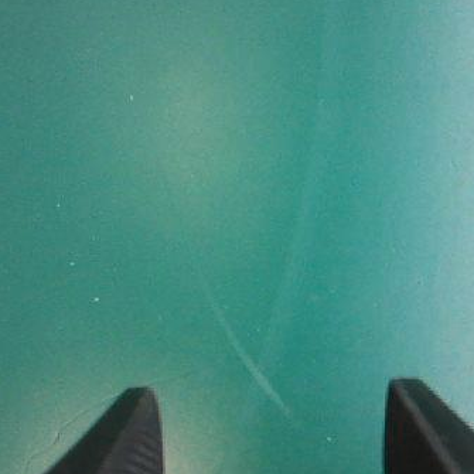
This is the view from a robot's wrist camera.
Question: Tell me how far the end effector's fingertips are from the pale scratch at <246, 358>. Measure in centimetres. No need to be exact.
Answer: 14 cm

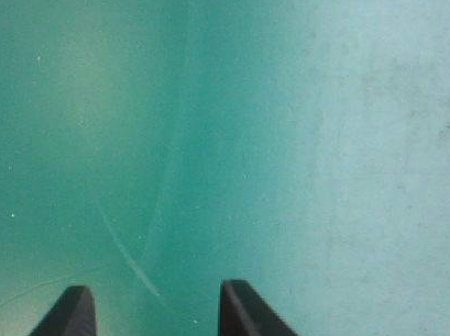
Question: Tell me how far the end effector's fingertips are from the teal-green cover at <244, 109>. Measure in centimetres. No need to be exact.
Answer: 17 cm

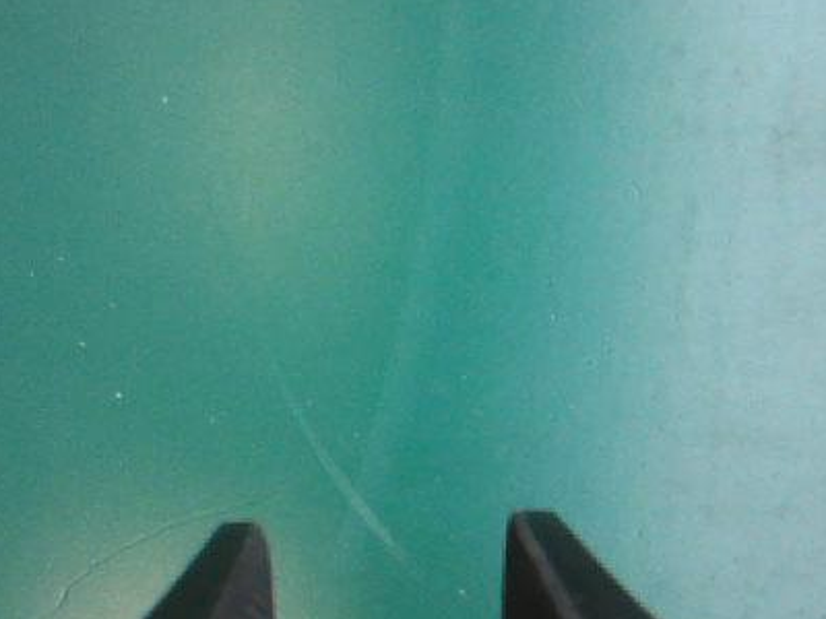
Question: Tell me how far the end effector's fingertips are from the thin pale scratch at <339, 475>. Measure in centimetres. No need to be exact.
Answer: 14 cm

